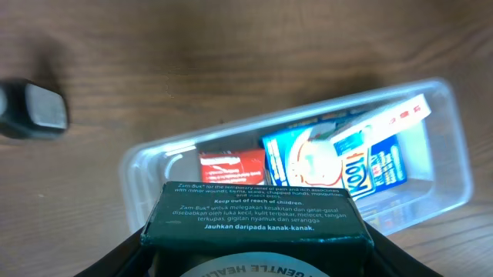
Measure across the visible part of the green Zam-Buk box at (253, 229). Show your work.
Physical size ~ 6.2 cm
Edges: (143, 229), (366, 229)
Size in pixels = 366 - 143 = 223 px
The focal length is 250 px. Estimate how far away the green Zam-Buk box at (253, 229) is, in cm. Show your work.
Depth = focal length * physical size / size in pixels = 250 * 6.2 / 223 = 7.0 cm
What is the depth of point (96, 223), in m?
0.264
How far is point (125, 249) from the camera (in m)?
0.067
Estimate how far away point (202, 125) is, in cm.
29.2
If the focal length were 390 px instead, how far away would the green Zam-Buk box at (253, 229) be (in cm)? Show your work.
Depth = focal length * physical size / size in pixels = 390 * 6.2 / 223 = 10.8 cm
